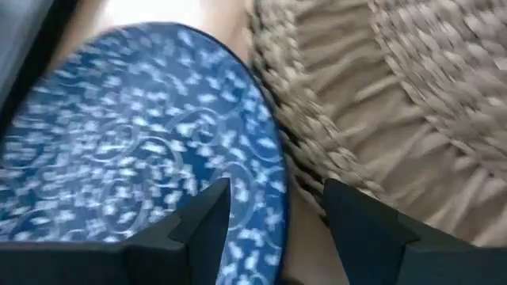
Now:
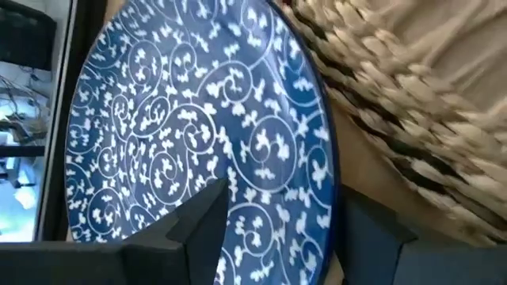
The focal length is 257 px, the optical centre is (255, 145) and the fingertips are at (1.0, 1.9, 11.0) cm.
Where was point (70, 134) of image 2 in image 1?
[6, 146]
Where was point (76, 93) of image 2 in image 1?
[25, 103]
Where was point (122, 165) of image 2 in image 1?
[67, 186]
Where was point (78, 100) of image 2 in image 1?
[26, 111]
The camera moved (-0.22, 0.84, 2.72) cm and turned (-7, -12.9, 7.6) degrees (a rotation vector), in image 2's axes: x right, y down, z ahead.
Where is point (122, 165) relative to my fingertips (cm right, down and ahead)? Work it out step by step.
Same point in image 1: (67, 186)
Lens distortion: too large to triangulate
Estimated depth ≈ 18.0 cm
Right of the camera = (x - centre x) · depth / focal length = (122 - 255) · 18.0 / 257 = -9.3 cm
Down from the camera = (y - centre y) · depth / focal length = (165 - 145) · 18.0 / 257 = 1.4 cm
Offset = (right, down, depth) - fingertips = (-9.3, 1.4, 18.0) - (1.0, 1.9, 11.0) = (-10.3, -0.5, 7.0) cm
Is that point where the fingertips would close? no
